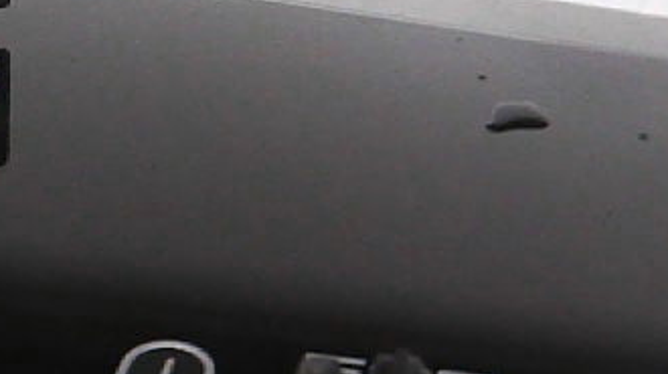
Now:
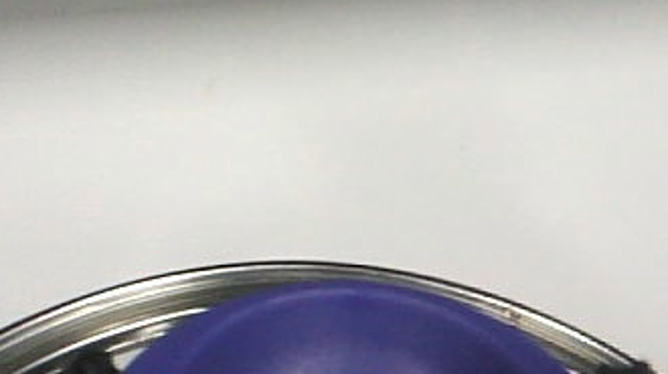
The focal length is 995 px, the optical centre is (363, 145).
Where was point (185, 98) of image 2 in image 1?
out of view
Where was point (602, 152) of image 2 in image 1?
out of view
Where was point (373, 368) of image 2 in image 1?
out of view
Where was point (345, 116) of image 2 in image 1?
out of view
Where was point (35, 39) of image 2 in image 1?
out of view
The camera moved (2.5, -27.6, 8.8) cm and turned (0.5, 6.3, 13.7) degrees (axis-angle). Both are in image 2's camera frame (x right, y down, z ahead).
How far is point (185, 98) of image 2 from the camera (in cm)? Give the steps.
Same point in image 1: out of view, so can't triangulate
Depth by eye ≈ 38.3 cm
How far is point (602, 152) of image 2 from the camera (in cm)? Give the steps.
Same point in image 1: out of view, so can't triangulate
Depth by eye ≈ 43.6 cm
